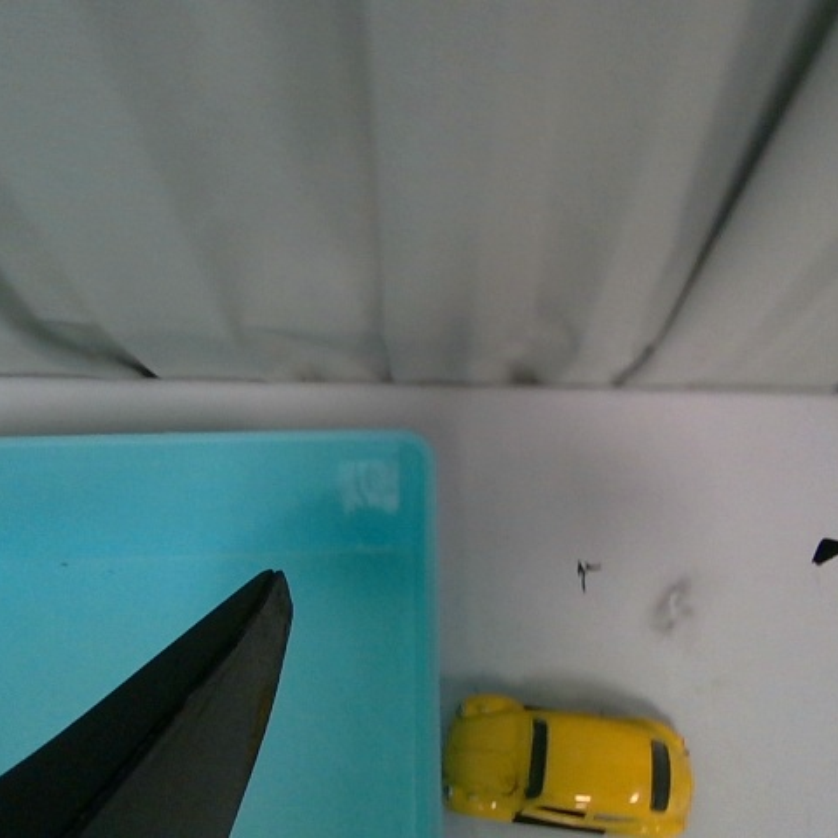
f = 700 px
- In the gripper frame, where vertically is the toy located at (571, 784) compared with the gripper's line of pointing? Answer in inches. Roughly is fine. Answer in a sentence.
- The TCP, moving up or down in the tool frame to center on the toy located at (571, 784), needs to go 7 inches down.
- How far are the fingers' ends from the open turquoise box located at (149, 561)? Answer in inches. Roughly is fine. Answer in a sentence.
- From the end effector fingertips to the open turquoise box located at (149, 561) it is 12 inches.
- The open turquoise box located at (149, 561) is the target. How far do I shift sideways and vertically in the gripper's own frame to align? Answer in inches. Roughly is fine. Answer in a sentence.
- The in-plane displacement from the gripper axis to the open turquoise box located at (149, 561) amounts to 7 inches left and 6 inches down.
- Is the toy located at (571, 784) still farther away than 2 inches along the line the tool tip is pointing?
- yes
